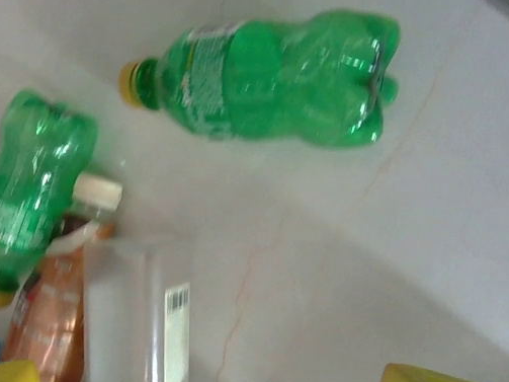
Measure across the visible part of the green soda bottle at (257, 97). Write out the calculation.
Real span ≈ 5.5 cm
Endpoints: (255, 139), (261, 22)
Apparent span = sqrt((261 - 255)^2 + (139 - 22)^2) = 117 px
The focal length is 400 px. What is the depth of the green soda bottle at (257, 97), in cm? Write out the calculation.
Depth = focal length * real span / apparent span = 400 * 5.5 / 117 = 18.8 cm
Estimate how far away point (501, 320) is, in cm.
20.3
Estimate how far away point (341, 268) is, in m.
0.23
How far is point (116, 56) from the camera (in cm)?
28.6
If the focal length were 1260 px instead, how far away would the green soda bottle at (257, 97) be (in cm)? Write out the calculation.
Depth = focal length * real span / apparent span = 1260 * 5.5 / 117 = 59.2 cm
